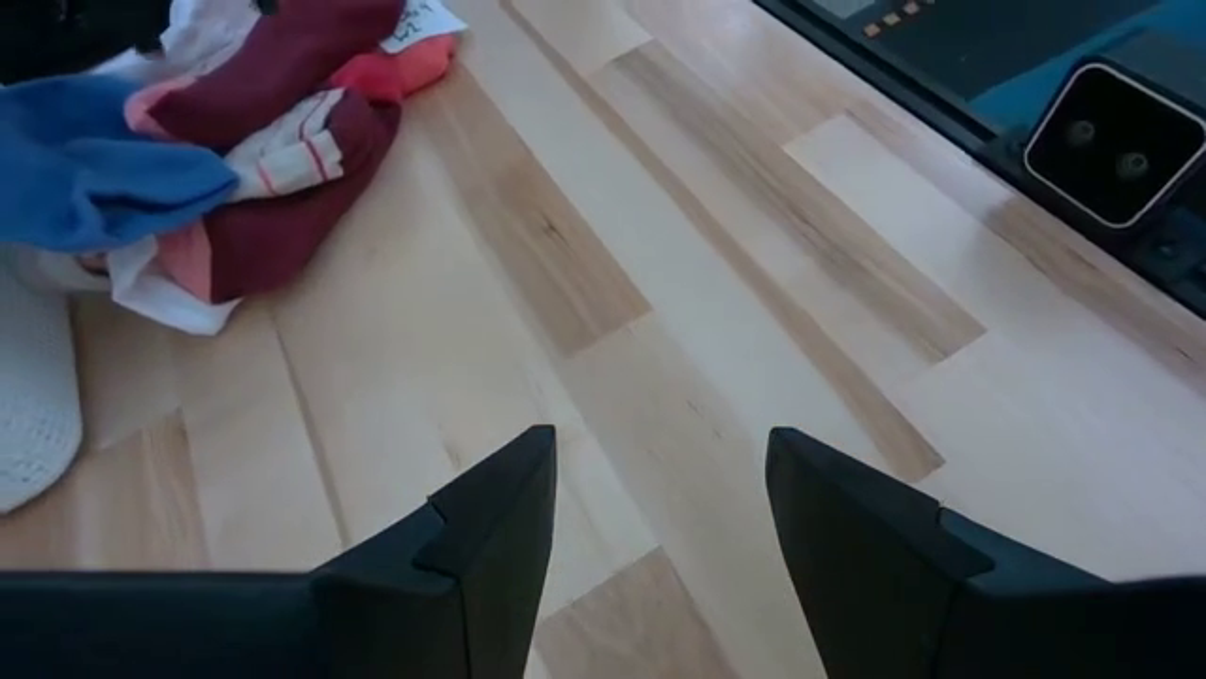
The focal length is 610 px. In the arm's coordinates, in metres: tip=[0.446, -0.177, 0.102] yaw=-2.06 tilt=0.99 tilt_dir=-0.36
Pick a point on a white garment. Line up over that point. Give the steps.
White garment: at (147, 293)
Spot straight below the gripper: (704, 580)
Offset right in the image ≈ -0.205 m
Offset up in the image ≈ 0.108 m
Image right, in the arm's axes = (cos(yaw), sin(yaw)) = (cos(-2.06), sin(-2.06)) = (-0.470, -0.883)
Image up, in the arm's axes = (-sin(yaw), cos(yaw)) = (0.883, -0.470)
Move = offset right × image right + offset up × image up = -0.205 × (-0.470, -0.883) + 0.108 × (0.883, -0.470) = (0.192, 0.130) m
Goal = tip + move = (0.446, -0.177) + (0.192, 0.130) = (0.638, -0.047) m
Distance to move = √(0.192² + 0.130²) = 0.232 m
Lined up to begin with (within 0.02 m)? 0.232 ≥ 0.02, so no
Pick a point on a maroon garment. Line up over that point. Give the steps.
Maroon garment: at (266, 232)
Spot straight below the gripper: (704, 580)
Offset right in the image ≈ -0.163 m
Offset up in the image ≈ 0.135 m
Image right, in the arm's axes = (cos(yaw), sin(yaw)) = (cos(-2.06), sin(-2.06)) = (-0.470, -0.883)
Image up, in the arm's axes = (-sin(yaw), cos(yaw)) = (0.883, -0.470)
Move = offset right × image right + offset up × image up = -0.163 × (-0.470, -0.883) + 0.135 × (0.883, -0.470) = (0.196, 0.080) m
Goal = tip + move = (0.446, -0.177) + (0.196, 0.080) = (0.642, -0.097) m
Distance to move = √(0.196² + 0.080²) = 0.212 m
Lined up to begin with (within 0.02 m)? 0.212 ≥ 0.02, so no
